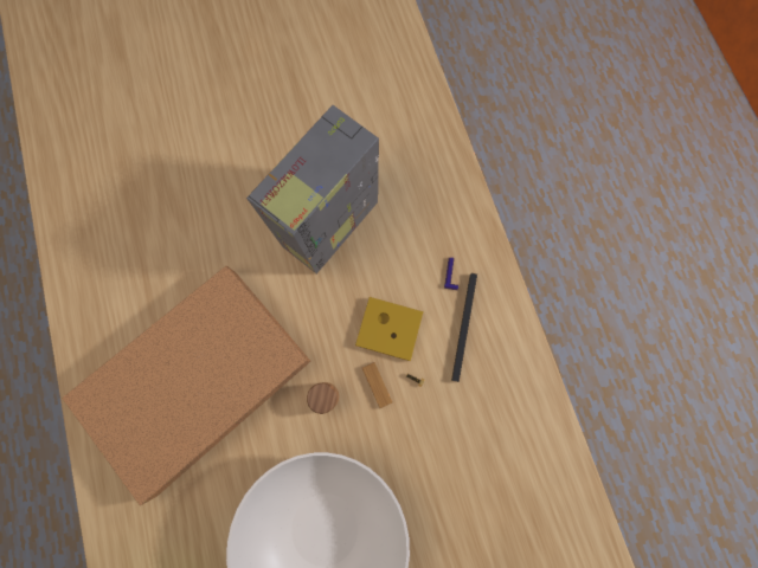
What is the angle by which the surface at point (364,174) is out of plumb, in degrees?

0 degrees

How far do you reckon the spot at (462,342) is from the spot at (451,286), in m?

0.07 m

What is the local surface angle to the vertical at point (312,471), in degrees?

45 degrees

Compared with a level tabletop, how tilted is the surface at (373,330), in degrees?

0 degrees

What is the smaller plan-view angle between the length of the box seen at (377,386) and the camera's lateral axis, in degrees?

66 degrees

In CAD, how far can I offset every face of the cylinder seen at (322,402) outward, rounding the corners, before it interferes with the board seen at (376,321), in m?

0.06 m

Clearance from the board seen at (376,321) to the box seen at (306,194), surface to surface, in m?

0.07 m

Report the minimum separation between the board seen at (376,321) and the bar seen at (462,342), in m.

0.05 m

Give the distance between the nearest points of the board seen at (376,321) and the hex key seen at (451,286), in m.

0.04 m

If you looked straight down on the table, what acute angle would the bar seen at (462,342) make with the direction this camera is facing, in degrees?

10 degrees

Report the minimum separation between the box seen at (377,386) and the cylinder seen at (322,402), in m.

0.04 m

